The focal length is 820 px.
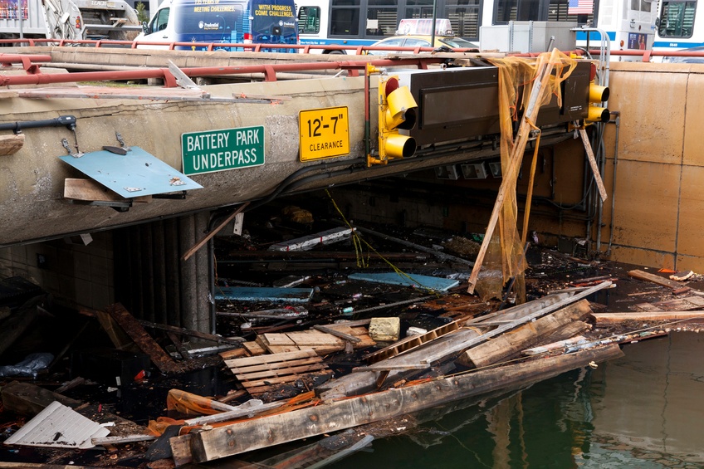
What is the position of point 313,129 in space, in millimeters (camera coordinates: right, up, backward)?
(-478, 1305, -10125)

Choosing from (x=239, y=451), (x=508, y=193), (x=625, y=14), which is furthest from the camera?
(x=625, y=14)

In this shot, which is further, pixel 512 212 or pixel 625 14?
pixel 625 14

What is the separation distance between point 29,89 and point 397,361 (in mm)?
5217

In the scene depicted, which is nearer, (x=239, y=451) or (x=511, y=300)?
(x=239, y=451)

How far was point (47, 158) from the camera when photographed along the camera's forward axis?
7652mm

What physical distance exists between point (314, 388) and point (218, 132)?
3157mm

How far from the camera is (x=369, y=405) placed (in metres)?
9.07

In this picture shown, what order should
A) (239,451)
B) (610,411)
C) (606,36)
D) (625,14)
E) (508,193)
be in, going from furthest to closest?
(625,14) > (606,36) > (508,193) > (610,411) > (239,451)

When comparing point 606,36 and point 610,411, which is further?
point 606,36

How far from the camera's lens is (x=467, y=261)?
50.5ft

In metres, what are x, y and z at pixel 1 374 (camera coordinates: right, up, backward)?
(-4.54, -1.82, -10.59)

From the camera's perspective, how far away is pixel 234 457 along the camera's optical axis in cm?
827

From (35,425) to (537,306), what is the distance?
7155 millimetres

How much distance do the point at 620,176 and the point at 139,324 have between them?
909 cm

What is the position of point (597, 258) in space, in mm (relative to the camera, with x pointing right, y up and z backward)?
(4670, -458, -15570)

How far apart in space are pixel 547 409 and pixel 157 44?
13.9m

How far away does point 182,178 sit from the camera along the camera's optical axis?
321 inches

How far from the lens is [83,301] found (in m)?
12.8

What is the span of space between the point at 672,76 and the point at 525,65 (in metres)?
3.63

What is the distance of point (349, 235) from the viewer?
57.5ft

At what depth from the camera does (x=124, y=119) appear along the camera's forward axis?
834 centimetres

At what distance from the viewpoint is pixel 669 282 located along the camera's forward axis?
45.7ft
